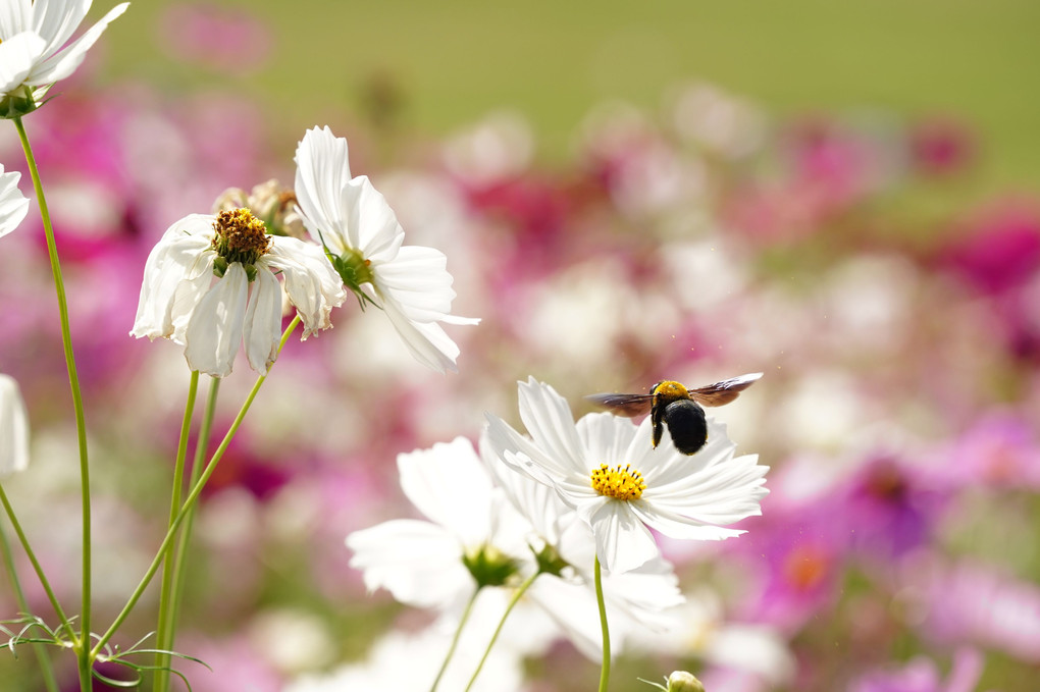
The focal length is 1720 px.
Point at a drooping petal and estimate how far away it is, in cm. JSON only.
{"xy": [411, 562], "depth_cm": 46.7}
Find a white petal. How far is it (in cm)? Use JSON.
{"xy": [322, 184], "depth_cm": 39.6}
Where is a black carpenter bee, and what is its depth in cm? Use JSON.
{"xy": [677, 408], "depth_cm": 39.7}
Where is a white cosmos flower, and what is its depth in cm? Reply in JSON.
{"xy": [629, 476], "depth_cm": 40.3}
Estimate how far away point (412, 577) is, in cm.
46.9
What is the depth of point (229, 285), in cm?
38.3
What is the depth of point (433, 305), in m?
0.401
